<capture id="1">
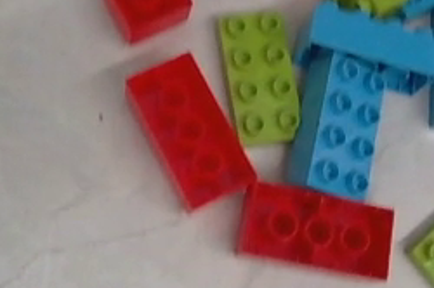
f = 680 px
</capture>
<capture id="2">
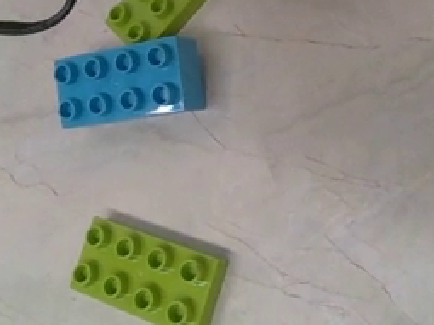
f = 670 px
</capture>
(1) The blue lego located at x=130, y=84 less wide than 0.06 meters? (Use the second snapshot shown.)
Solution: Yes
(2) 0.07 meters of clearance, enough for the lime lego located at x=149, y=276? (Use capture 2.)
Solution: Yes
